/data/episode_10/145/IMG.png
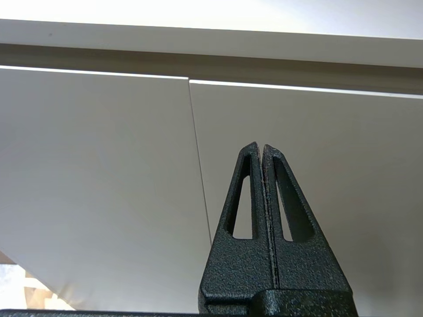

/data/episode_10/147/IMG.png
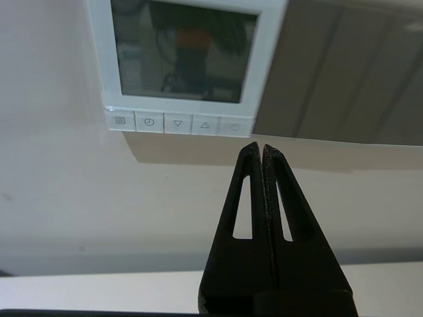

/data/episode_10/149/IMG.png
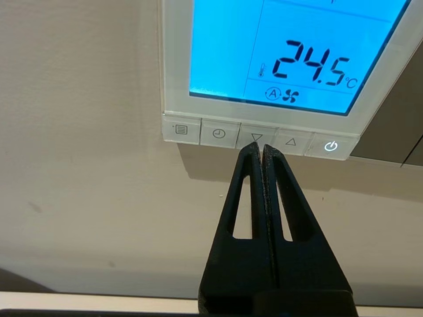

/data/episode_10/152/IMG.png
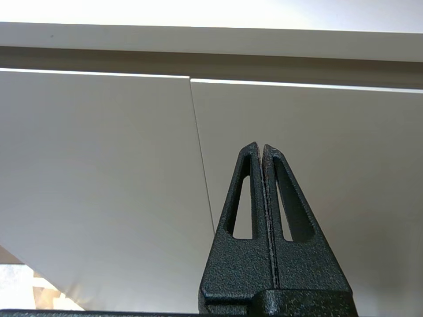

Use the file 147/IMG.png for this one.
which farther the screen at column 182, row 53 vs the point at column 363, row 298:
point at column 363, row 298
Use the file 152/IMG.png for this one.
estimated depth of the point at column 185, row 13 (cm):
28.1
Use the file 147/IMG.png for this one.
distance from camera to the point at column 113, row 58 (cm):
13.9
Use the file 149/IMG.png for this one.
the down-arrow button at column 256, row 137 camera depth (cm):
12.0
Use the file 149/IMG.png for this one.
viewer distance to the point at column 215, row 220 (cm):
19.5
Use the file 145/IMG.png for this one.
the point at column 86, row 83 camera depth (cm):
32.8
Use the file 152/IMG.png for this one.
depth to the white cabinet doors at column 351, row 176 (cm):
34.3
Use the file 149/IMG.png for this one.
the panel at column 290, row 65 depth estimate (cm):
9.8
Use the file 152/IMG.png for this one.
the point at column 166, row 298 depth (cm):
77.3
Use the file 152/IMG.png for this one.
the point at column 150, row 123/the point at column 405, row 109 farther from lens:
point at column 150, row 123
